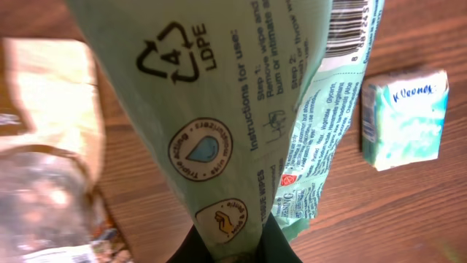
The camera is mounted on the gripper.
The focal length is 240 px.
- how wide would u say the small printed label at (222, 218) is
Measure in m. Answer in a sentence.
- That'd be about 0.012 meters.
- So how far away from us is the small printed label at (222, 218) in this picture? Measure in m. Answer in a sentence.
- I'd say 0.063 meters.
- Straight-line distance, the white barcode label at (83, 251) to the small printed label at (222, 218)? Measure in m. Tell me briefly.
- Roughly 0.212 meters.
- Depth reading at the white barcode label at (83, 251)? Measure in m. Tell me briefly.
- Around 0.207 meters.
